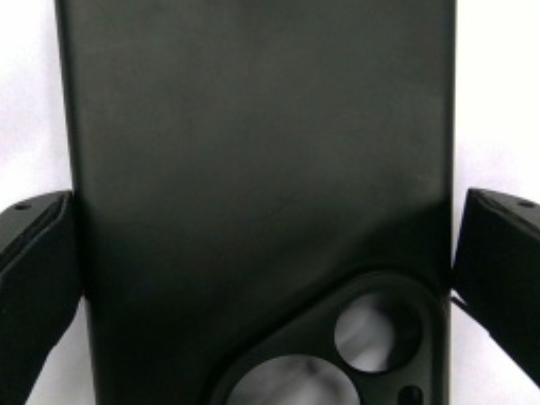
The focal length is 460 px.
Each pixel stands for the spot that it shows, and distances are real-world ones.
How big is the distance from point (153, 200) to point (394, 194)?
45 mm

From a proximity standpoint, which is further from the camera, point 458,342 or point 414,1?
point 458,342

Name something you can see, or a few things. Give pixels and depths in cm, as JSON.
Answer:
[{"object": "flat black rectangular phone case", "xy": [257, 172], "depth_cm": 8.5}]

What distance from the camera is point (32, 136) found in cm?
9.5

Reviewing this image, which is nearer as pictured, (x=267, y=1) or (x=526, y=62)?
(x=267, y=1)

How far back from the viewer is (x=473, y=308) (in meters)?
0.09

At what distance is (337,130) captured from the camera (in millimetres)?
85

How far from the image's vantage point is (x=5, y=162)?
0.312 ft

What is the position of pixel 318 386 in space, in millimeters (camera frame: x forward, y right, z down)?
(98, 10, 40)

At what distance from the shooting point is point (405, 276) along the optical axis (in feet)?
0.29

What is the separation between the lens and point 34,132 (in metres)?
0.10

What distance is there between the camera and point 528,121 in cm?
10.7

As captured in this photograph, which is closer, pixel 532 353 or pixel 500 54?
pixel 532 353

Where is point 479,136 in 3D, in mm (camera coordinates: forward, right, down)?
(106, 46, -15)

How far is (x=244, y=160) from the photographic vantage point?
0.08 m

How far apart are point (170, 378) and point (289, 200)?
0.04m

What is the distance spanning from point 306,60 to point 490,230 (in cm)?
4.4

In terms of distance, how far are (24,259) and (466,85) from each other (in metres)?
0.10
